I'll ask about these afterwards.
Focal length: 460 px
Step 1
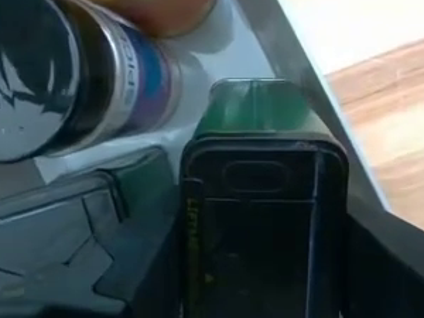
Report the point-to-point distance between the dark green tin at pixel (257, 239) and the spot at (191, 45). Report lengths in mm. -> Going straight from the dark green tin at pixel (257, 239) to the spot at (191, 45) covers 141 millimeters.
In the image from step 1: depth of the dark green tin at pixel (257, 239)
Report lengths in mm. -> The distance between the lens and the dark green tin at pixel (257, 239) is 87 millimeters.
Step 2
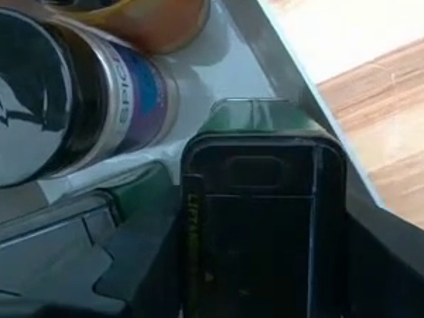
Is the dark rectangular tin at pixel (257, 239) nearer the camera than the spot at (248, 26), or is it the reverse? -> Between the dark rectangular tin at pixel (257, 239) and the spot at (248, 26), the lens is nearest to the dark rectangular tin at pixel (257, 239).
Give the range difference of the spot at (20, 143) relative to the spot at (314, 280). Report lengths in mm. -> The depth of the spot at (20, 143) exceeds that of the spot at (314, 280) by 21 millimeters.
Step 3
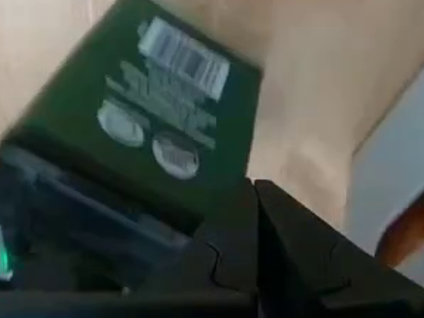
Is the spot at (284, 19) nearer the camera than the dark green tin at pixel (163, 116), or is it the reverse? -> Of the spot at (284, 19) and the dark green tin at pixel (163, 116), the camera is closer to the dark green tin at pixel (163, 116).
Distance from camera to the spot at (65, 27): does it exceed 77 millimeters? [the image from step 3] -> Yes
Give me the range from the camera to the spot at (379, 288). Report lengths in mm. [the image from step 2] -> From the lens, the spot at (379, 288) is about 76 millimeters away.
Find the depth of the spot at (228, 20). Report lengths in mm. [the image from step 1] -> The spot at (228, 20) is at a depth of 207 millimeters.
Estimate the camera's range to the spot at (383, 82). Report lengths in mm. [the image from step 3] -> Looking through the camera, the spot at (383, 82) is about 157 millimeters away.
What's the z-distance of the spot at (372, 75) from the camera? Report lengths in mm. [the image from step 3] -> The z-distance from the camera to the spot at (372, 75) is 156 millimeters.
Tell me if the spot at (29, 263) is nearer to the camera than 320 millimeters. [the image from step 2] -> Yes
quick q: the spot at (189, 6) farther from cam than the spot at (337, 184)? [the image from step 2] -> Yes
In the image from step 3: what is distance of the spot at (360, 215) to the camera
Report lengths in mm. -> The camera is separated from the spot at (360, 215) by 153 millimeters.
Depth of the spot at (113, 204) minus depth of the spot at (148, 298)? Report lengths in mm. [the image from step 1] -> The additional distance from the camera to the spot at (113, 204), beyond the spot at (148, 298), is 67 millimeters.
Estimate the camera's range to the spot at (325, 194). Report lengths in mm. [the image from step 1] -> The range from the camera to the spot at (325, 194) is 85 millimeters.
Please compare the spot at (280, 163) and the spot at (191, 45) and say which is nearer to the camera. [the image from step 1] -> Of the spot at (280, 163) and the spot at (191, 45), nearest the camera position is the spot at (280, 163).
